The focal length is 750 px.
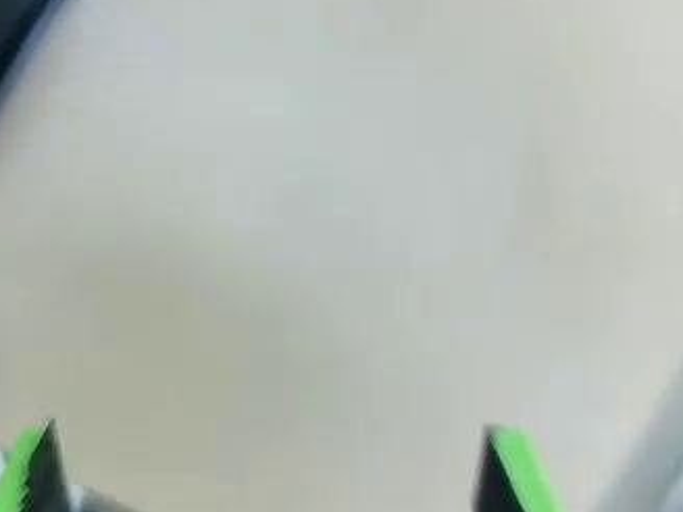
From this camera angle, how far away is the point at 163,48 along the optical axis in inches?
12.86

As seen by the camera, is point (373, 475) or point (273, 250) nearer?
point (273, 250)

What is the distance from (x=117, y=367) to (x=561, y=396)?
0.857 feet

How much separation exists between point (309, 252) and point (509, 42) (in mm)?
155

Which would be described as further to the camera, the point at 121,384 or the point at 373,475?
the point at 373,475

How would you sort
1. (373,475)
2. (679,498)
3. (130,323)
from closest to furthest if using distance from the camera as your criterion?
(130,323) → (373,475) → (679,498)

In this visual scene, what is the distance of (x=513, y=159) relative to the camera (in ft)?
1.308

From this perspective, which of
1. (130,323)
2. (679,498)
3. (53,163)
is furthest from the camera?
(679,498)

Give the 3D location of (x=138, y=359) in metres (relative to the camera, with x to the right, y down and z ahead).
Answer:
(-0.096, 0.050, 0.349)

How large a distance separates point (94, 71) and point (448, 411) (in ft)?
0.850

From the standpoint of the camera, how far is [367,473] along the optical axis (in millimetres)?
404

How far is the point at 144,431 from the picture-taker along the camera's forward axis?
1.168 ft

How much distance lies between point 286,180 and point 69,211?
0.103 m

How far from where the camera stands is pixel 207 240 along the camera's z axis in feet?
1.148

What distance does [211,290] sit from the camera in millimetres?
355

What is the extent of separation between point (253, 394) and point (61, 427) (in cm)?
9.7

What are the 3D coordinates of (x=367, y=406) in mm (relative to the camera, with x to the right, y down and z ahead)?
(15, 80, 396)

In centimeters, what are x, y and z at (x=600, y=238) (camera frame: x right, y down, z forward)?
(15.4, -1.0, 42.9)

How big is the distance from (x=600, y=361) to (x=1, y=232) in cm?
35.0

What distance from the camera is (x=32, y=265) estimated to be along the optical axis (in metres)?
0.323

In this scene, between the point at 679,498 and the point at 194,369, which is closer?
the point at 194,369

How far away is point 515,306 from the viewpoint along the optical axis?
1.366 ft

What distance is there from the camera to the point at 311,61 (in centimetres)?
35.1
